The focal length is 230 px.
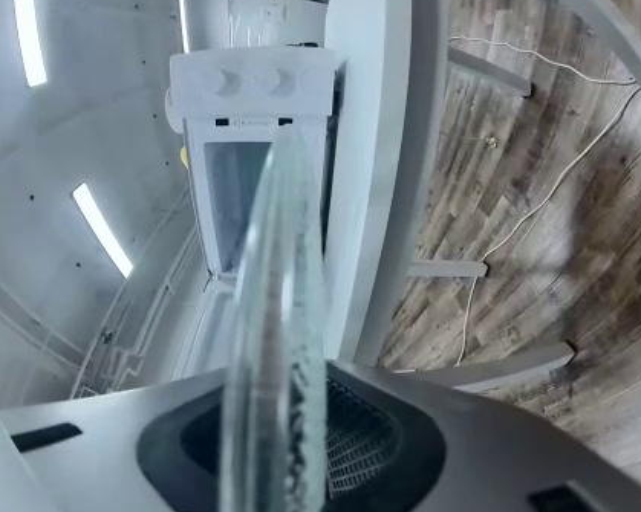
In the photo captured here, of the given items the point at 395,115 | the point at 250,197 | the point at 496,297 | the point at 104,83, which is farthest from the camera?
the point at 104,83

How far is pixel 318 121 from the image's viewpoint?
335 millimetres

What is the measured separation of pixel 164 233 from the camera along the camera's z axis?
10.799ft

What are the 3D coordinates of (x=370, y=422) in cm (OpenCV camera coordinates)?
(1.8, 5.6, 6.9)

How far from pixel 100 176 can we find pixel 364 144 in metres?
3.51

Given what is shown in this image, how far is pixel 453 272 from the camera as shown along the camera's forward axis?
2.944 ft

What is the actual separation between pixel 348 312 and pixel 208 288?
329 mm

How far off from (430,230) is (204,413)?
1477 millimetres

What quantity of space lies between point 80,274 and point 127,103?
245.4 cm

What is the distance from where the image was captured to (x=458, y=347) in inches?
40.39

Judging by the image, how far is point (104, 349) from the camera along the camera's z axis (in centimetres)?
200.7

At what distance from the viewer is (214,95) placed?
0.27 metres

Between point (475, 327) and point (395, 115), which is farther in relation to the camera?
point (475, 327)

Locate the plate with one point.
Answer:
(274, 370)

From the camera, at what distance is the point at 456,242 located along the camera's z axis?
3.617 feet

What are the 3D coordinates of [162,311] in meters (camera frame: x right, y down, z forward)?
(-2.378, 0.857, 2.994)

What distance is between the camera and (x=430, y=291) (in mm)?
1323

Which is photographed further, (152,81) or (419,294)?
(152,81)
